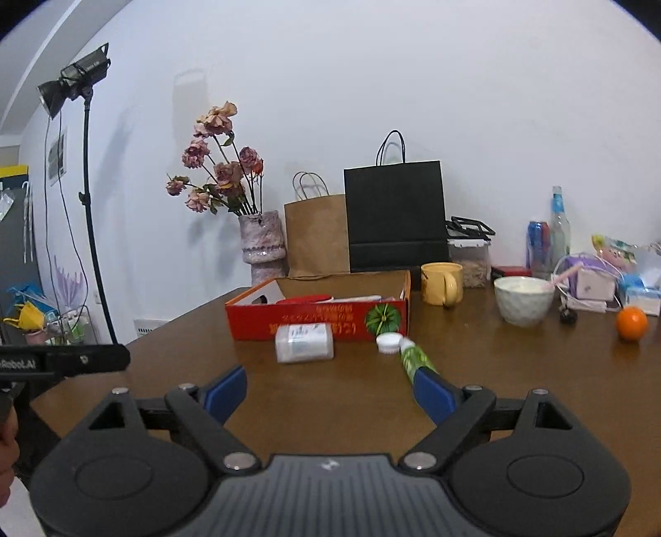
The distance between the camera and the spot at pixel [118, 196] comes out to 119.1cm.
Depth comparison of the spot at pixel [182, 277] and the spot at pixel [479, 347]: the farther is the spot at pixel [182, 277].
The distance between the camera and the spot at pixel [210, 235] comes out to 106.9cm.
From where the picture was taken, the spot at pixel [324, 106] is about 80.7cm away.
